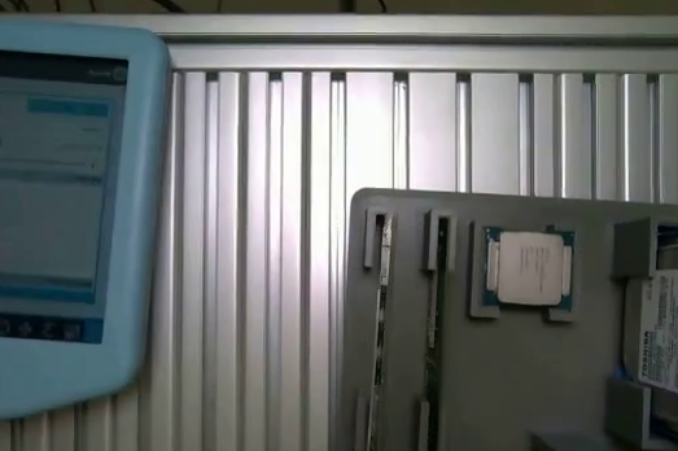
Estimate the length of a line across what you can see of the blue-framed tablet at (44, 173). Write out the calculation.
True span: about 22.2 cm
Opposite edges: (44, 22), (44, 408)
Apparent span = 408 - 22 = 386 px
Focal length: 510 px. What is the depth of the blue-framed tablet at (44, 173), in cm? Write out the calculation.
Distance = focal length * true span / apparent span = 510 * 22.2 / 386 = 29.3 cm
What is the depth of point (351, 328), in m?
0.311
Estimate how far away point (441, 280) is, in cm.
30.0
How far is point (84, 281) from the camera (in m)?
0.287
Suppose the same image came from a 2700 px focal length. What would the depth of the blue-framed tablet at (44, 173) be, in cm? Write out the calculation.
Distance = focal length * true span / apparent span = 2700 * 22.2 / 386 = 155.3 cm
